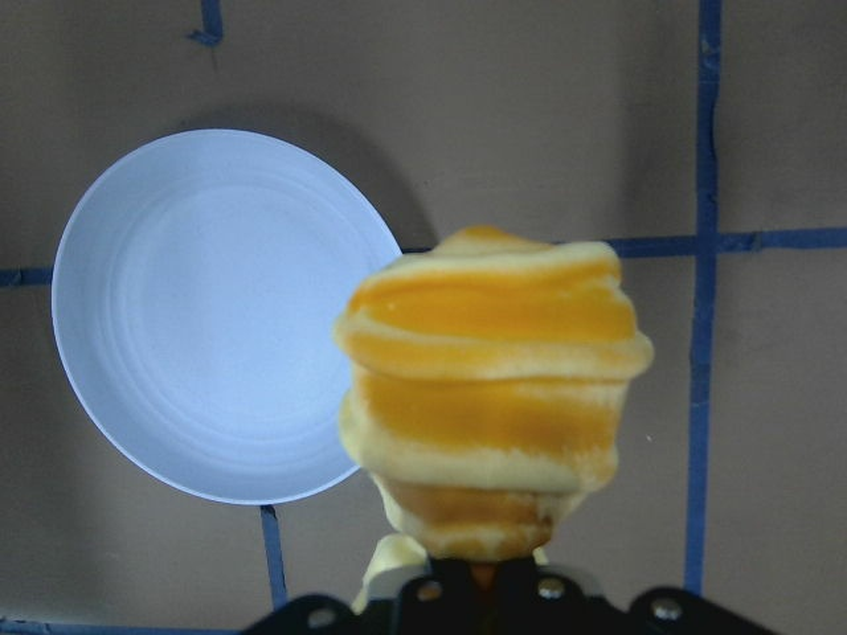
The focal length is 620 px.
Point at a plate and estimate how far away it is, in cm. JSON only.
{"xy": [213, 254], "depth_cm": 33.6}
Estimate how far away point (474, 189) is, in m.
0.315
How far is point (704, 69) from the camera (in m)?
0.291
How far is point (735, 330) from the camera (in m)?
0.315
